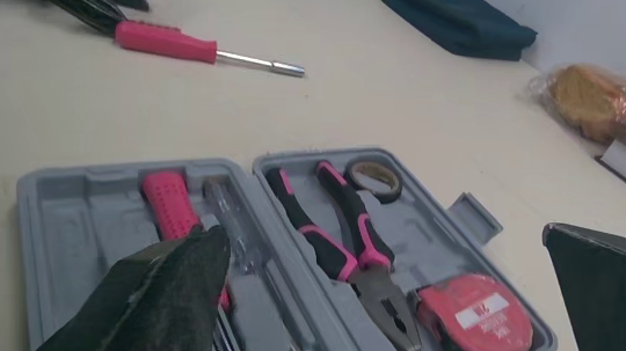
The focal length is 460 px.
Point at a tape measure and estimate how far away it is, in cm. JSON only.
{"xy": [477, 317], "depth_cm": 25.2}
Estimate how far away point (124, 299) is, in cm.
6.2
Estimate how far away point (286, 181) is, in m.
0.307
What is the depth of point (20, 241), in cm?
22.7
